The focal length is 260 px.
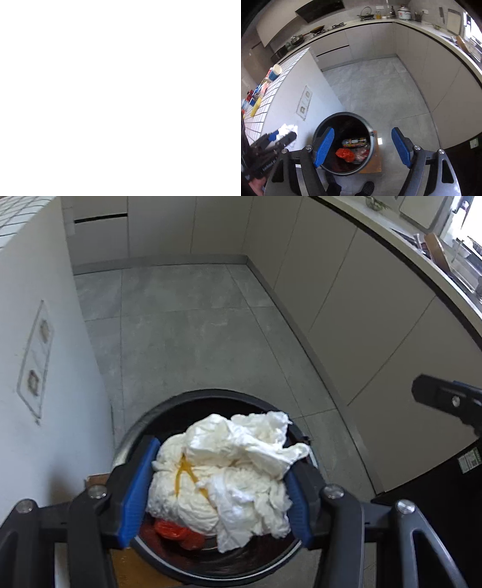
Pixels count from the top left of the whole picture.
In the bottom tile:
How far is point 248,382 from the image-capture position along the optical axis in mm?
1215

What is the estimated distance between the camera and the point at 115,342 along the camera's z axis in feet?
3.830

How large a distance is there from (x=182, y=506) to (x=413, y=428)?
0.971 m

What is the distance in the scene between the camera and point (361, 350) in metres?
0.986

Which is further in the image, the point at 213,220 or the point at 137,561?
the point at 213,220

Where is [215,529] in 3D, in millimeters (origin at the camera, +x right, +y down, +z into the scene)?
(-9, 55, 93)

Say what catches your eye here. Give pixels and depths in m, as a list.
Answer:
- bin [250,570]: 0.223 m

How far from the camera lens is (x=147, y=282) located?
1.488m

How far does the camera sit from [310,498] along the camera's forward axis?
0.266 feet

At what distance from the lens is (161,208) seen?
49.26 inches

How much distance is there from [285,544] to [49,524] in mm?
264

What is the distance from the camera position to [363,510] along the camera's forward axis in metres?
0.075

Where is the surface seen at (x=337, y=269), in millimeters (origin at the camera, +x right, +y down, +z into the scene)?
(438, -529, 996)

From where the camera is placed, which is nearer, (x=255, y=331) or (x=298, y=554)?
(x=298, y=554)

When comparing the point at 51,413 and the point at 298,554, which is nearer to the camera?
the point at 51,413

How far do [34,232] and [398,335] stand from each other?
1.025m

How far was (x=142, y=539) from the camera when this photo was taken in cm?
21.7

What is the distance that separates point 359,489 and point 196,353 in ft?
3.298
